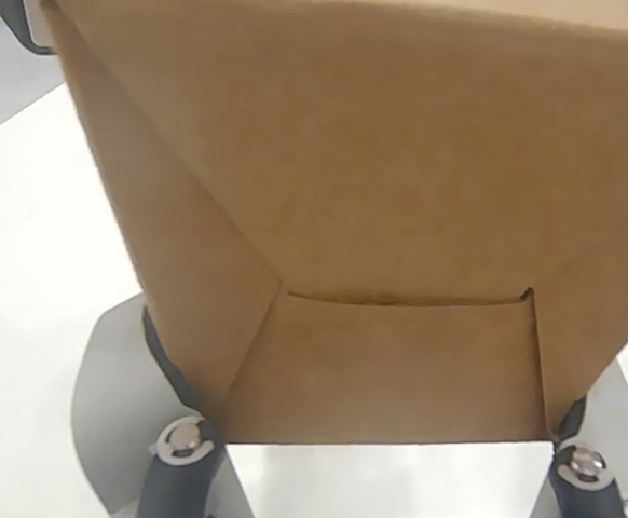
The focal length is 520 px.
> Is it the case that the spot at (385, 68) lies farther from the camera than the spot at (70, 274)?
No
> Can you tell me whether the spot at (603, 116) or the spot at (85, 311) is closer to the camera?
spot at (603, 116)
> whether the spot at (219, 500) is farther from the viewer than the spot at (112, 263)
No
> i need the depth for the spot at (243, 294)
(in cm) Number only.
8.5
> The spot at (603, 116) and the spot at (70, 274): distance? (in cm) Number only.
38.1
